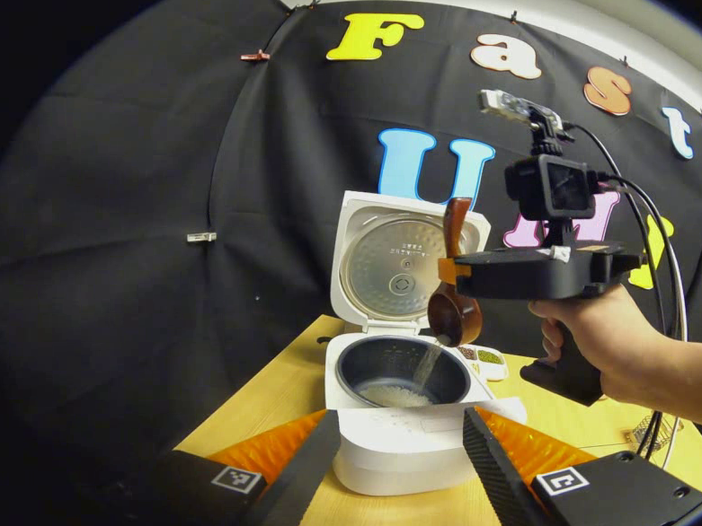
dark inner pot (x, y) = (x=401, y=372)
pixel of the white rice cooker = (x=397, y=442)
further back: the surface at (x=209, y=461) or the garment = not in this picture
